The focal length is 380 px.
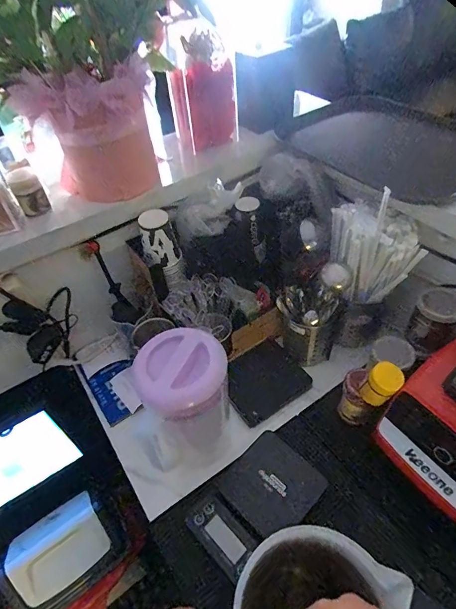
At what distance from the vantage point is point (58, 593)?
86.7cm

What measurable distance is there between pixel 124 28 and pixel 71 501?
102.6 cm

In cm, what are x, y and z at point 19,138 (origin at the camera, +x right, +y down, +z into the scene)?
(-34.7, -27.6, 63.0)

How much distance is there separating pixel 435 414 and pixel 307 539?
0.263 m

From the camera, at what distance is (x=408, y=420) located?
538mm

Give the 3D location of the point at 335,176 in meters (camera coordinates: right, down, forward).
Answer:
(0.209, -0.248, 0.736)

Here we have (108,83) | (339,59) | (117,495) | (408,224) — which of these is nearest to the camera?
(108,83)

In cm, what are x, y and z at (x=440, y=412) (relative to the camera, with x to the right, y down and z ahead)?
(29.1, 14.8, 51.8)

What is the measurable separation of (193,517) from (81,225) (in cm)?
49.3

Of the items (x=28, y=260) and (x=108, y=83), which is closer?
(x=108, y=83)

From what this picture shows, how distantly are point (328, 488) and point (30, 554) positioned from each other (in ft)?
2.393

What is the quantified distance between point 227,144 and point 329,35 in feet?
6.032

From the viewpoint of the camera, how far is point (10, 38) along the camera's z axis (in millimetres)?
490

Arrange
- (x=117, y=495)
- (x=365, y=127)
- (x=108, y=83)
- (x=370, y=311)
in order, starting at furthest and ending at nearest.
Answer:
(x=117, y=495), (x=365, y=127), (x=370, y=311), (x=108, y=83)

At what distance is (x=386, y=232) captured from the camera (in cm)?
60.2

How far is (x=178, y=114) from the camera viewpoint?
2.429 feet

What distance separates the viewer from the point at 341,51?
7.122ft

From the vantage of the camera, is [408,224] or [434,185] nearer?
[408,224]

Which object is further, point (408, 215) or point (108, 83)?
point (408, 215)

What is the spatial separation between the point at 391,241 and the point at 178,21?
1.595ft

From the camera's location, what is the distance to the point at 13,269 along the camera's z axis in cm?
61.1

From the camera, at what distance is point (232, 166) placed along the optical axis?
736 millimetres

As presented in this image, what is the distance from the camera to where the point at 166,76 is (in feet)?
2.234
